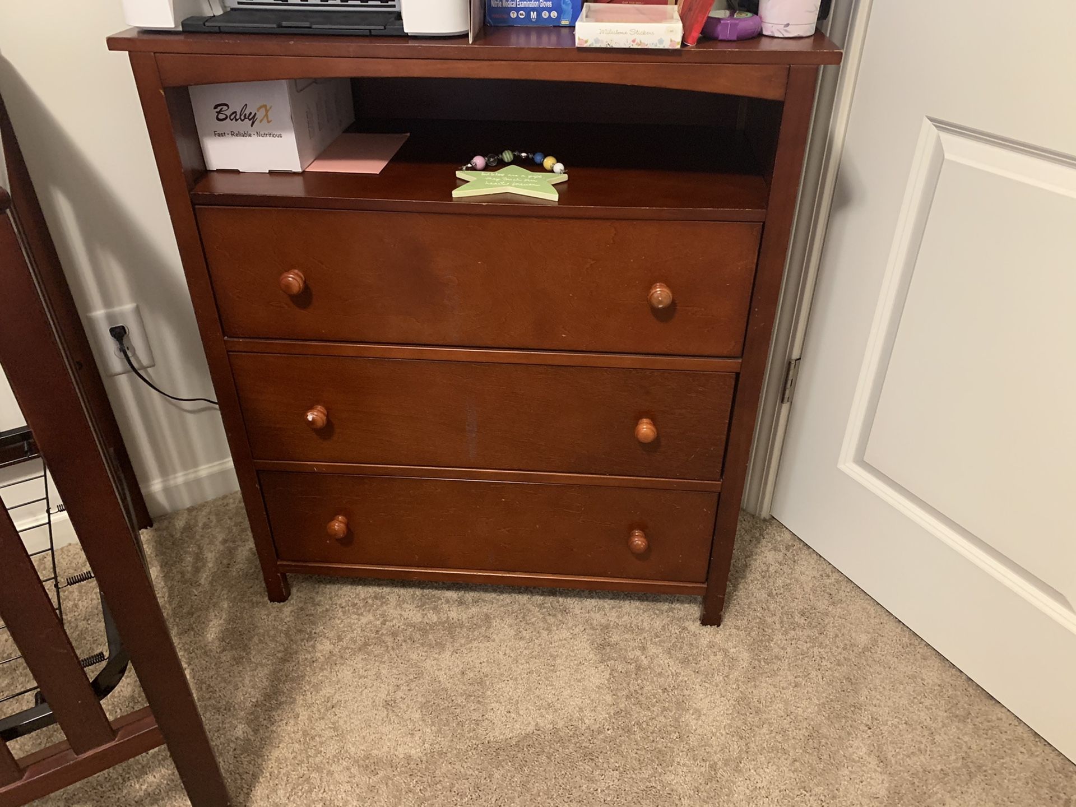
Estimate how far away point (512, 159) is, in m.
1.027
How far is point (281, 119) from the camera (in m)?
0.978
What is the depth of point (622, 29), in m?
0.830
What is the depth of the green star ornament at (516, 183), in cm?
94.7
